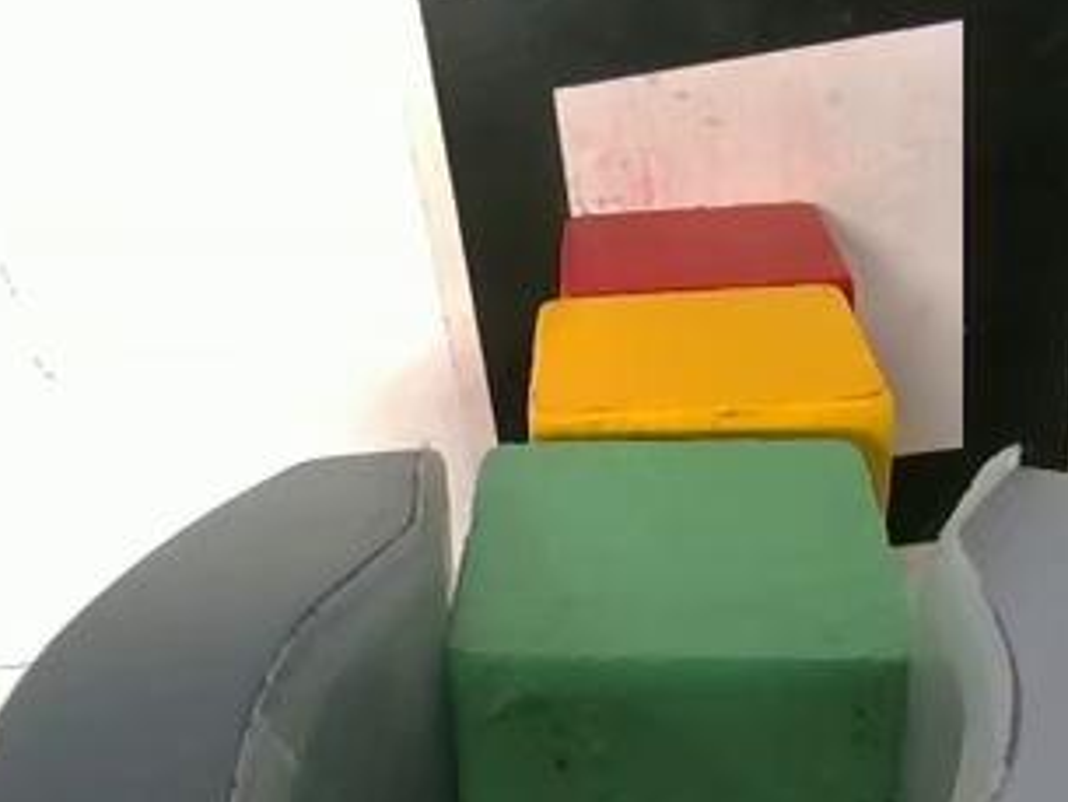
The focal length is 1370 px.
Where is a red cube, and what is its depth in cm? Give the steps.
Pixel: (688, 250)
Edges: (565, 247), (838, 254)
Span in pixels = √((838 − 565)² + (254 − 247)²) = 273 px
Actual span ≈ 4.0 cm
Depth = focal length × actual span ÷ span in pixels = 1370 × 4.0 ÷ 273 = 20.1 cm
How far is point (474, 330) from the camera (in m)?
0.232
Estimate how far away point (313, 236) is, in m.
0.226
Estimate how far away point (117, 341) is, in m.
0.238
